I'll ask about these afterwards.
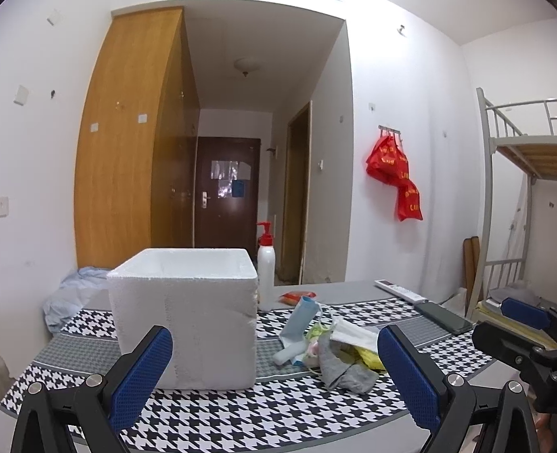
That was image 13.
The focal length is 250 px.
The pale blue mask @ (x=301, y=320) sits 0.41 meters from the camera.
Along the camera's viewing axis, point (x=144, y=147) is 1.34 meters out.
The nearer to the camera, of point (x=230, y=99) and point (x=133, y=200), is point (x=133, y=200).
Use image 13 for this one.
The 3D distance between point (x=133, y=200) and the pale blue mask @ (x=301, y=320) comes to 1.38 meters.
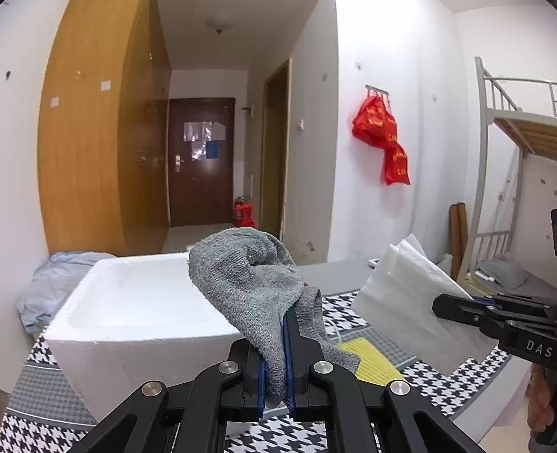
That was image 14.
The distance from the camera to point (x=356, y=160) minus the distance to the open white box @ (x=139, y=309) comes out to 1.21 meters.
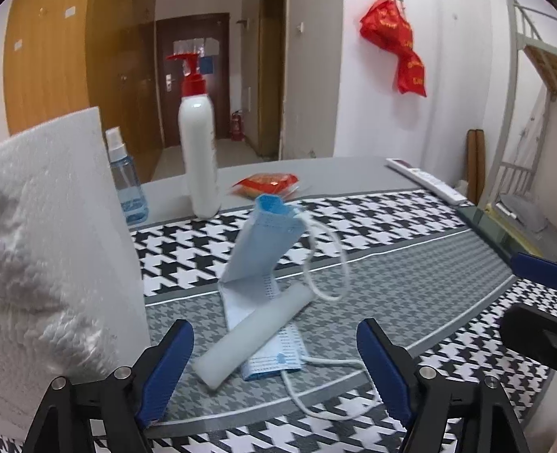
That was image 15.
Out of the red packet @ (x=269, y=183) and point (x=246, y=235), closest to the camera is point (x=246, y=235).
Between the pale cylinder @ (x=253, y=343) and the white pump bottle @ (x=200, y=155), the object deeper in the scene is the white pump bottle.
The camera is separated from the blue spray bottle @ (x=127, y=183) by 0.27 meters.
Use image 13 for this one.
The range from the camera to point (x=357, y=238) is 1.61 meters.
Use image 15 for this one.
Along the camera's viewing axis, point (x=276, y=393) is 0.13 meters out.
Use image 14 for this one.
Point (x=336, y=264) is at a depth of 0.70 meters.
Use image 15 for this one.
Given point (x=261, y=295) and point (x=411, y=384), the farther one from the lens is point (x=261, y=295).
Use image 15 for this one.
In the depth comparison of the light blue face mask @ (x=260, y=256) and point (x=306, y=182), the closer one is the light blue face mask @ (x=260, y=256).
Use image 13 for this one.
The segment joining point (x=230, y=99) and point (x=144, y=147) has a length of 2.57 meters.
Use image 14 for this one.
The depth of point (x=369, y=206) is 1.62 meters.
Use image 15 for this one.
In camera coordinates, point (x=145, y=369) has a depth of 0.07 meters.
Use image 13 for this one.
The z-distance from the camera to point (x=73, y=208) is 1.23 meters.
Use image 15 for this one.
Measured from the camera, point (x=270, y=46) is 2.12 meters away.
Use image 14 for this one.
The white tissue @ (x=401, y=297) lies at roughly 0.18 meters from the camera.
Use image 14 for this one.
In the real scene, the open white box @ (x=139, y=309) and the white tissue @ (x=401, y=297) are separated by 0.32 meters, point to point.
